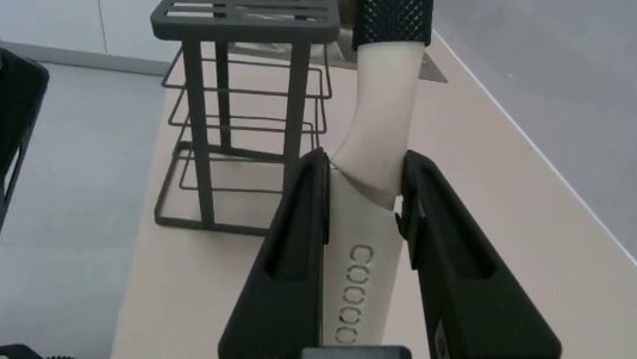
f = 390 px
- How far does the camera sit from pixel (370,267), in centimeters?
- 12.9 centimetres
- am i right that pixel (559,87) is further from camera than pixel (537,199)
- yes
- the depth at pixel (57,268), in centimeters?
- 113.7 centimetres
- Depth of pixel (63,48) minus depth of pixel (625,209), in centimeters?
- 124.9 centimetres
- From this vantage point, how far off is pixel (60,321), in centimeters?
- 103.5 centimetres
